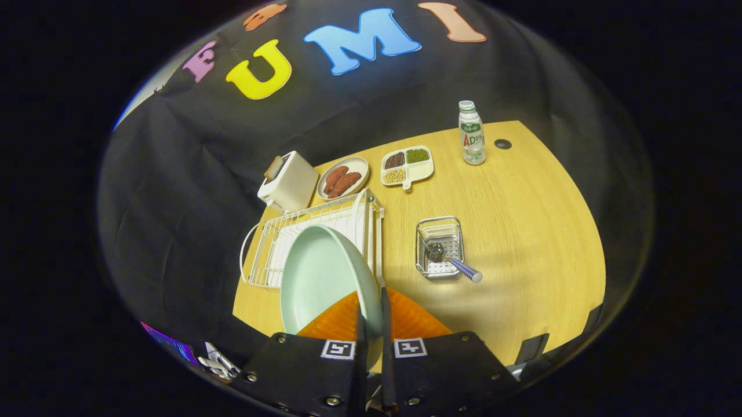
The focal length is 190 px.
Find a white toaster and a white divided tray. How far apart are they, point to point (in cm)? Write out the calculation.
White toaster: at (288, 180), depth ~ 55.8 cm
White divided tray: at (407, 165), depth ~ 52.6 cm
Offset in the image plane ~ 37.6 cm
Depth offset = 55.8 - 52.6 = 3.2 cm
Total distance = sqrt(offset in the image plane**2 + depth offset**2) = sqrt(37.6**2 + 3.2**2) = 37.7 cm
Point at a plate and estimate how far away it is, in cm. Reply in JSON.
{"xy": [322, 278], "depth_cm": 20.9}
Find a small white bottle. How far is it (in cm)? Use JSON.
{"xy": [472, 133], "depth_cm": 35.8}
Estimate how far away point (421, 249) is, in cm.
35.0
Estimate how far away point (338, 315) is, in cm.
9.6
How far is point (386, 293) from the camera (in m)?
0.12
